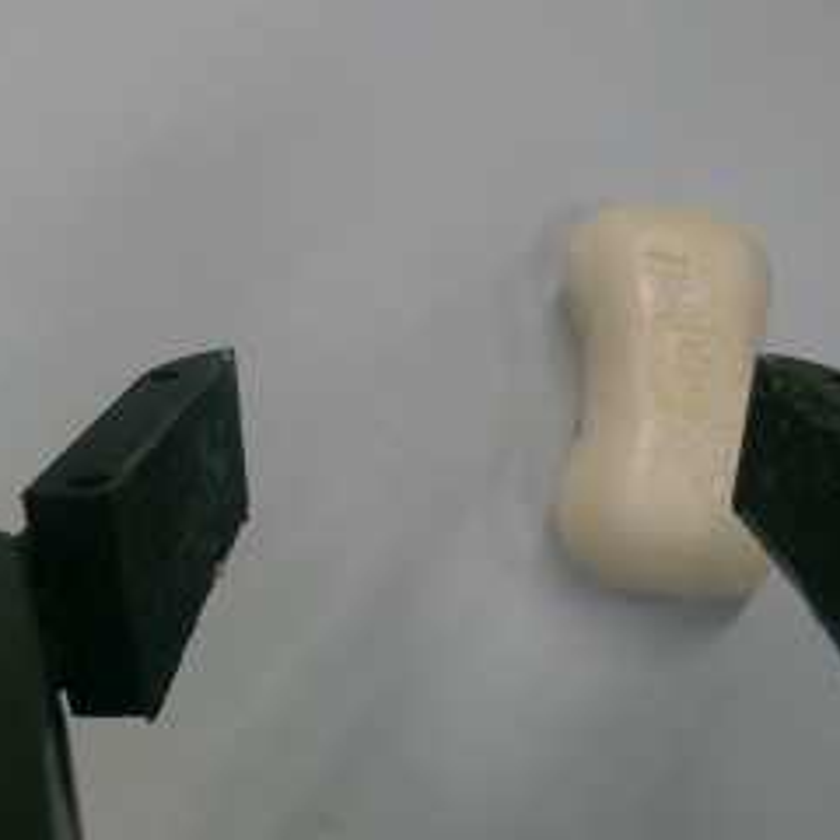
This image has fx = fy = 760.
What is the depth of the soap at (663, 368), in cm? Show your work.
Physical size ≈ 8.9 cm
Opposite edges: (663, 208), (663, 593)
Size in the image = 593 - 208 = 385 px
Distance = focal length * physical size / size in the image = 760 * 8.9 / 385 = 17.6 cm
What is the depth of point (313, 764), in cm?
16.7
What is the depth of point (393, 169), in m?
0.214
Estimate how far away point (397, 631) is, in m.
0.177
